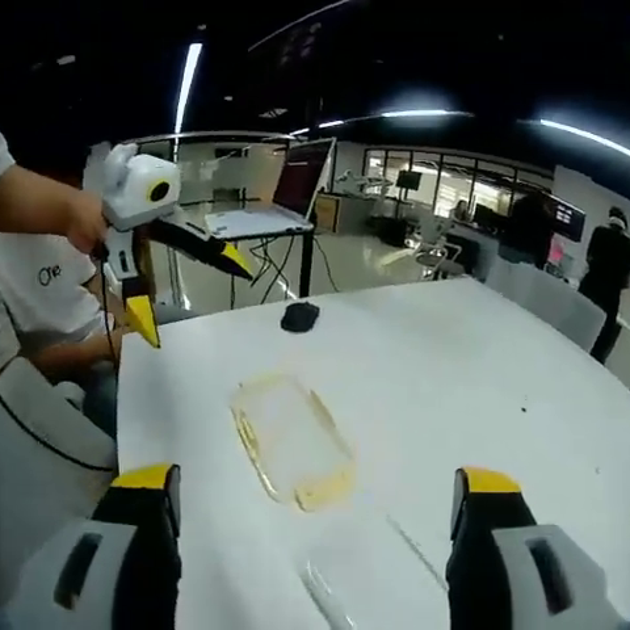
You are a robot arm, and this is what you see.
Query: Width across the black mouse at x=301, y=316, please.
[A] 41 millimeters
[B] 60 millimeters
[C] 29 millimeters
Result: B
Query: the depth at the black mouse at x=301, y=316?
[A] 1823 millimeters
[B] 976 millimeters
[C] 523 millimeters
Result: C
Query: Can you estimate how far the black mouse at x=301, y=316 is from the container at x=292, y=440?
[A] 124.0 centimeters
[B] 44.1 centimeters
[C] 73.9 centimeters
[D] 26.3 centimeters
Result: D
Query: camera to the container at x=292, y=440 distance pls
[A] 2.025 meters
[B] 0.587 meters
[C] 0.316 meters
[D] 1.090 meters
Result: C
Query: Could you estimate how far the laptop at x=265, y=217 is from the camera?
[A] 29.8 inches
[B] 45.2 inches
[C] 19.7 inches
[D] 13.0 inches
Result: A
